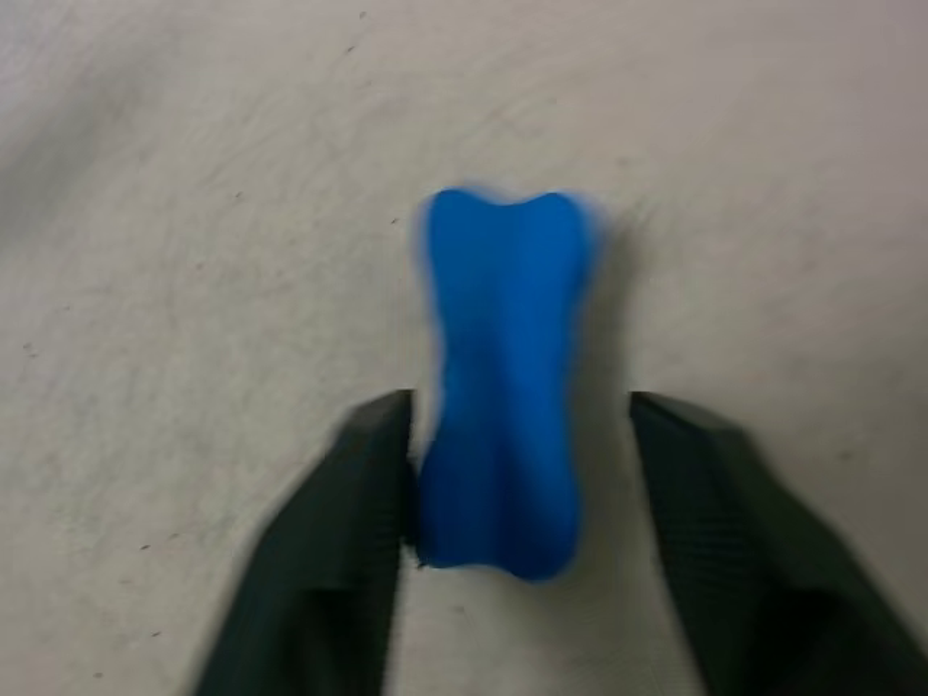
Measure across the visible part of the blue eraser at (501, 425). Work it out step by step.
True size ≈ 6.8 cm
Opposite edges: (495, 566), (511, 205)
Apparent size = √((511 - 495)² + (566 - 205)²) = 361 px
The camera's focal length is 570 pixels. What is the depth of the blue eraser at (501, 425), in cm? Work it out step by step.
Depth = focal length · true size / apparent size = 570 · 6.8 / 361 = 10.7 cm
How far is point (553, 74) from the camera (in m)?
0.151
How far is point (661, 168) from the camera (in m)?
0.132
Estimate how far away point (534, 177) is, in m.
0.141
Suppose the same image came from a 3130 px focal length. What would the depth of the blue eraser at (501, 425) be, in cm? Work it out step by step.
Depth = focal length · true size / apparent size = 3130 · 6.8 / 361 = 59.0 cm
